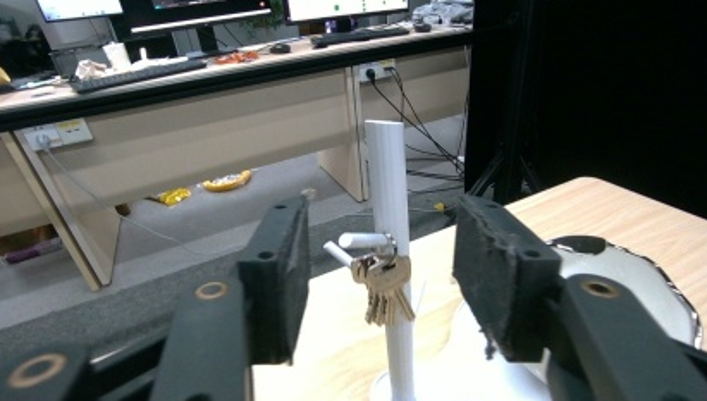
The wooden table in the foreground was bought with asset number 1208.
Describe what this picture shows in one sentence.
A dark two-fingered gripper is positioned around a white stand with a bunch of keys hanging on it, with office desks and computer monitors in the background.

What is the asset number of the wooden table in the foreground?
Asset number 1208

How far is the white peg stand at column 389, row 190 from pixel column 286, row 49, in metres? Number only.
1.40

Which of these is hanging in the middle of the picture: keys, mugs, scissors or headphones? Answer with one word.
Keys

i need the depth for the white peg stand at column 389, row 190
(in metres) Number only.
0.20

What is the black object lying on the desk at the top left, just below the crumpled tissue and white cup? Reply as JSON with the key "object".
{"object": "keyboard"}

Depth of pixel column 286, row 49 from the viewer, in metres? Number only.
1.44

